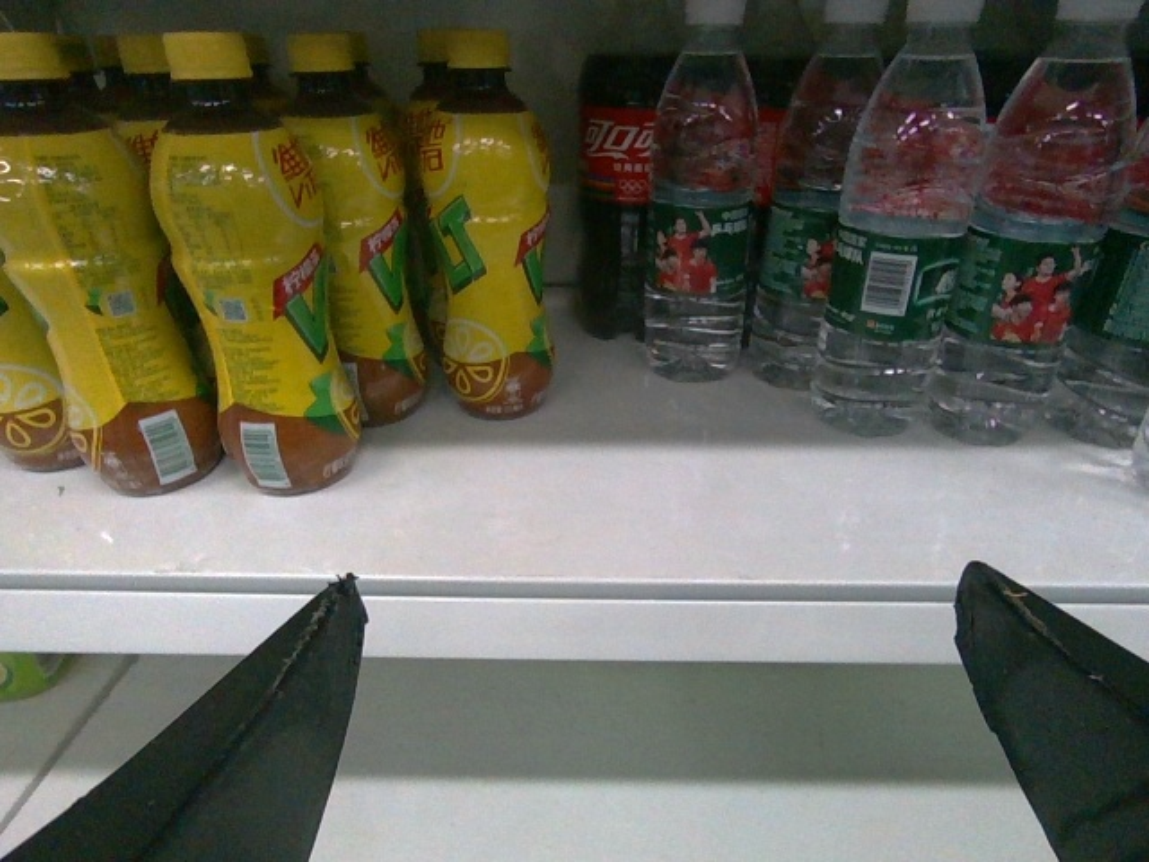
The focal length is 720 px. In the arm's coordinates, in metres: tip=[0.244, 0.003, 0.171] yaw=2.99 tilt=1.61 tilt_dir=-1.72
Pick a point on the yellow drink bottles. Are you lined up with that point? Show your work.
Yellow drink bottles: at (271, 270)
Going straight down, the gripper lands: below the image
Offset right in the image ≈ -0.142 m
Offset up in the image ≈ 0.227 m
Image right, in the arm's axes = (cos(yaw), sin(yaw)) = (cos(2.99), sin(2.99)) = (-0.989, 0.151)
Image up, in the arm's axes = (-sin(yaw), cos(yaw)) = (-0.151, -0.989)
Move = offset right × image right + offset up × image up = -0.142 × (-0.989, 0.151) + 0.227 × (-0.151, -0.989) = (0.106, -0.246) m
New position = tip + move = (0.244, 0.003) + (0.106, -0.246) = (0.350, -0.243) m
Distance to move = √(0.106² + (-0.246)²) = 0.268 m
Lined up (within 0.02 m)? 0.268 ≥ 0.02, so no
